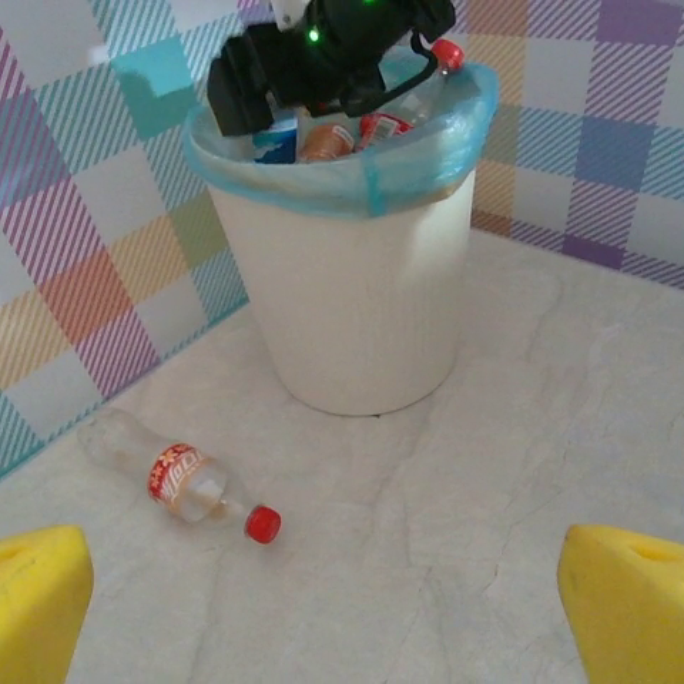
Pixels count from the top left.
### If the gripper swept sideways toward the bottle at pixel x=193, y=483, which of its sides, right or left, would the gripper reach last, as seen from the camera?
left

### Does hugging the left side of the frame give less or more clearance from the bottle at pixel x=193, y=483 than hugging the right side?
less

